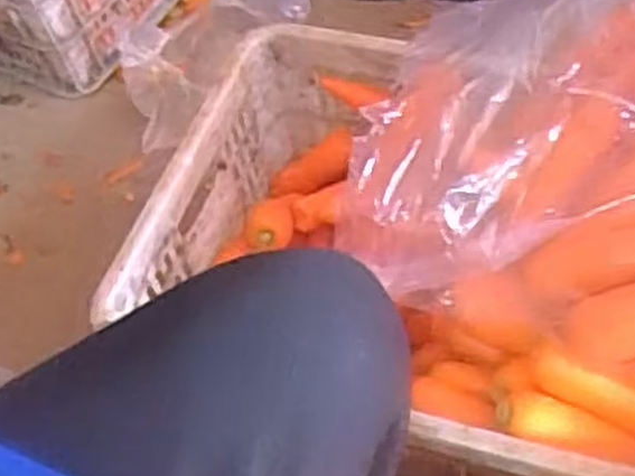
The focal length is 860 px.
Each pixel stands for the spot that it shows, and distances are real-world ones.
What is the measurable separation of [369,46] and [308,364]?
44.8 centimetres

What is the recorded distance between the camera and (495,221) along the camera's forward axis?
1.715 ft

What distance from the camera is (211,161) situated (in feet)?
2.589

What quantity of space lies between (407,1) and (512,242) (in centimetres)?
75.7

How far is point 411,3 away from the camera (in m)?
1.202

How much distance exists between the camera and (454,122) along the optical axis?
525mm

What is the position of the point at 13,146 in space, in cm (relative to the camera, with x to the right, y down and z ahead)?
(-39.9, -12.3, 118.1)

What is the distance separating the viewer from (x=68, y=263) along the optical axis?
105.7 cm

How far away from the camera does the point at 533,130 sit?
522mm

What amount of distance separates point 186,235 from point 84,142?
42.1 centimetres

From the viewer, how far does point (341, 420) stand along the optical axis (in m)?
0.421

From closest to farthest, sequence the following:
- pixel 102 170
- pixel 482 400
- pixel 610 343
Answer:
pixel 610 343 < pixel 482 400 < pixel 102 170

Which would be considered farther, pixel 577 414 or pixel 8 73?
pixel 8 73

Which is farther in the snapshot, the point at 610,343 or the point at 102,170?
the point at 102,170

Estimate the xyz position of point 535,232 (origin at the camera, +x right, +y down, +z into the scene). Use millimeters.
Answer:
(137, -4, 524)

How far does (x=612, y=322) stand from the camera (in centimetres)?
55.2

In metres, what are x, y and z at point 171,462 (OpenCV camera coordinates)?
(-0.067, 0.106, 0.418)

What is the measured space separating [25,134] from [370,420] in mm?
894

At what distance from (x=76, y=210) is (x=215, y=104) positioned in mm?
409

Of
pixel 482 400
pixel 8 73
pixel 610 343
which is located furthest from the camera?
pixel 8 73

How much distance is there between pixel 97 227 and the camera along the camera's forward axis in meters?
1.084

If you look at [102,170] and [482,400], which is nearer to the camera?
[482,400]

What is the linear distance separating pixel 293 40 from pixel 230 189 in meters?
0.157
